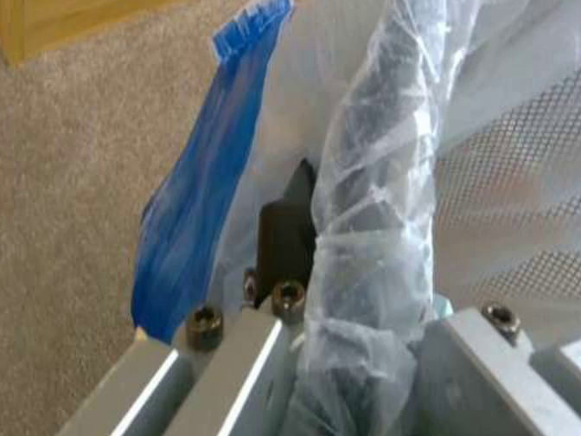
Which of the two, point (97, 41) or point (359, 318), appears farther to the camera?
point (97, 41)

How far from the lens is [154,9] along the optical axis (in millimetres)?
579

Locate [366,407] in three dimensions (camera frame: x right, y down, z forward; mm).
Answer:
(16, 30, 92)

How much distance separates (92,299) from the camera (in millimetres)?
435

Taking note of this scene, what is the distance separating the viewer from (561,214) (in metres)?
0.22

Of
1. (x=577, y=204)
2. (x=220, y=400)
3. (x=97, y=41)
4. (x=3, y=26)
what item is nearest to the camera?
(x=220, y=400)

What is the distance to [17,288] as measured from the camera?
0.41 meters

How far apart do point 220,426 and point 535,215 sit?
20.7 centimetres

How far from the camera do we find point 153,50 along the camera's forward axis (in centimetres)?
56.5

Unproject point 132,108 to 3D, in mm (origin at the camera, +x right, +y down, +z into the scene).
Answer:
(-198, -104, 525)

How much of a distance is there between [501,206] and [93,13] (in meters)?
0.48

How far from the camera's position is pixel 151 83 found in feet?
1.80

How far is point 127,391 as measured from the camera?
7.8 cm

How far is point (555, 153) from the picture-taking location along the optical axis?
208mm

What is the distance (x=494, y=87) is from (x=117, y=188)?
417mm

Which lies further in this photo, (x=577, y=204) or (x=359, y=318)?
(x=577, y=204)

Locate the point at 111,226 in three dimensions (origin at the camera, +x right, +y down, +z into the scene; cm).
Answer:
(-19.9, 0.6, 46.8)

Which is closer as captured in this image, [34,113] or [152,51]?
[34,113]

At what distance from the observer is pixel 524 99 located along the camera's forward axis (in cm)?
19.1

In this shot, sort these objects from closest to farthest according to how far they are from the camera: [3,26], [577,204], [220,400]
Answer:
1. [220,400]
2. [577,204]
3. [3,26]

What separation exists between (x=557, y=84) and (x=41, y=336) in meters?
0.44

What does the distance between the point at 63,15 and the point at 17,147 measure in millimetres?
123

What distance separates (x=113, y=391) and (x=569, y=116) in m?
0.21
